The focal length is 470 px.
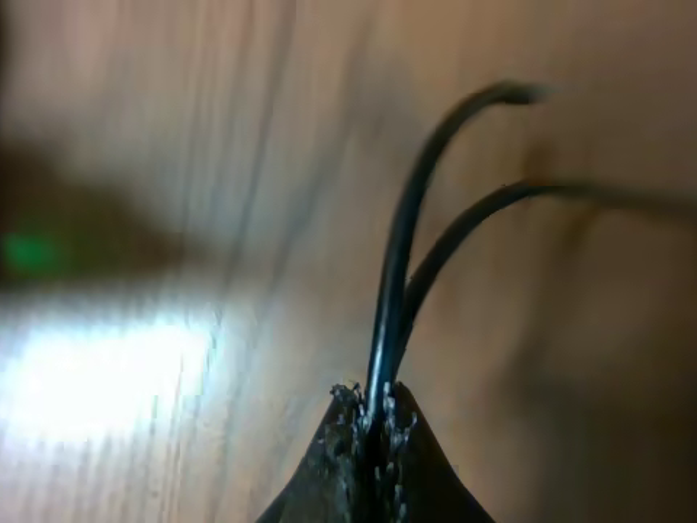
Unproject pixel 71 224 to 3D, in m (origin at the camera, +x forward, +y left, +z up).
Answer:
(0.190, 0.110, 0.015)

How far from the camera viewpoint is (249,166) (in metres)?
0.187

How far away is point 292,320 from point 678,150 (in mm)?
160

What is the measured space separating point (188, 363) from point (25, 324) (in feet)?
0.222

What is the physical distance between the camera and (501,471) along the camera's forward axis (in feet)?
0.532

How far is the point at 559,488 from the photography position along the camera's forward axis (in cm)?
16.0

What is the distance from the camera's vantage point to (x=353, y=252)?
178mm

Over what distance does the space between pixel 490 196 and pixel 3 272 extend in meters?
0.193

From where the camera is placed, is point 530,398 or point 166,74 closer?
point 530,398

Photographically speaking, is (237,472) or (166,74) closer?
(237,472)

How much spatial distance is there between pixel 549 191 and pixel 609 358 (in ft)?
0.211

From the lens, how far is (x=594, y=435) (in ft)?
0.530

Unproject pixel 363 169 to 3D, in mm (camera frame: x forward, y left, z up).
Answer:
(183, -6, 36)

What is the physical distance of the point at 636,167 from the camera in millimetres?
174

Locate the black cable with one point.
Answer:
(395, 276)

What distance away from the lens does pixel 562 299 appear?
16.9cm

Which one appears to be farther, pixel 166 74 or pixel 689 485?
pixel 166 74

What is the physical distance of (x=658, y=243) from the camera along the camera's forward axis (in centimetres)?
16.9
